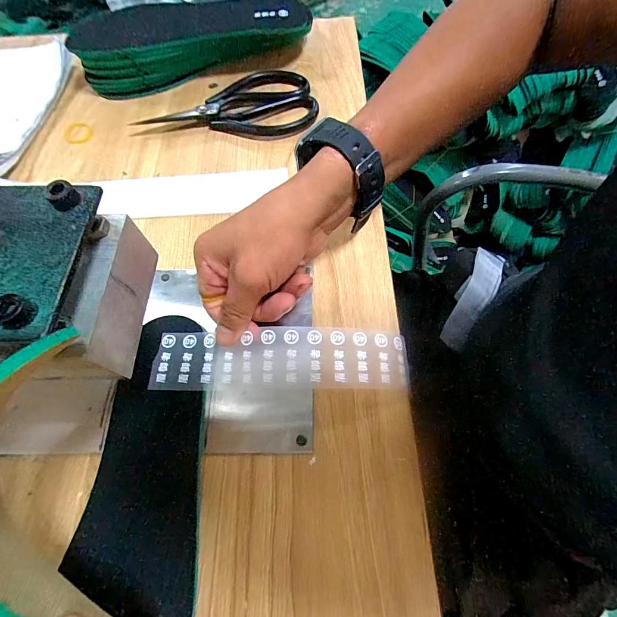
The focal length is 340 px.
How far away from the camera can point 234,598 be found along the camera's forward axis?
0.622ft

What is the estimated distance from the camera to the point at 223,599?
19.0 cm

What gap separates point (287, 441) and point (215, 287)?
11.4cm

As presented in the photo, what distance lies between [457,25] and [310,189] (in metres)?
0.16

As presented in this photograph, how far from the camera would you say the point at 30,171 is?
0.34 metres

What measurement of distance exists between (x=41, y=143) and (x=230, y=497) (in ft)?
1.30

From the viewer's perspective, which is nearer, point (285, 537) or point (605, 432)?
point (285, 537)

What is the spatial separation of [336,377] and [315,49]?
41.2 cm

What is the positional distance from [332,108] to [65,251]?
12.82 inches

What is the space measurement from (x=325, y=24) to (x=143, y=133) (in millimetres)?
281

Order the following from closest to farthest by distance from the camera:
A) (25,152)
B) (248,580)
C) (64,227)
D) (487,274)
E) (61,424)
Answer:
(64,227) → (248,580) → (61,424) → (25,152) → (487,274)

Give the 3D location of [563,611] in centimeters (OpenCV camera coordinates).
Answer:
(24.2, 28.8, 32.2)

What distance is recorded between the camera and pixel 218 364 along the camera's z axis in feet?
0.80

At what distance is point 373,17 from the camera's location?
2169 mm

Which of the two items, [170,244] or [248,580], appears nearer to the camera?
[248,580]

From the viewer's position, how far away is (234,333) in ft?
0.77

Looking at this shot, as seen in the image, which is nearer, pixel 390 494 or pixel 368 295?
pixel 390 494

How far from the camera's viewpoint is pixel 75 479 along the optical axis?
22.0 cm

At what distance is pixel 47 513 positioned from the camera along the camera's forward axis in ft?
0.69

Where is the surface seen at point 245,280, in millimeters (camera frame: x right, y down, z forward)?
(-39, -17, 207)

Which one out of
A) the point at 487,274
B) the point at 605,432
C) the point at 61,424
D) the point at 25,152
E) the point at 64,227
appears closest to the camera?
the point at 64,227

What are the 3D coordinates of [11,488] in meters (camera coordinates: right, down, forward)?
(-0.192, 0.116, 0.219)

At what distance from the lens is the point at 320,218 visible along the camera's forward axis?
8.49 inches
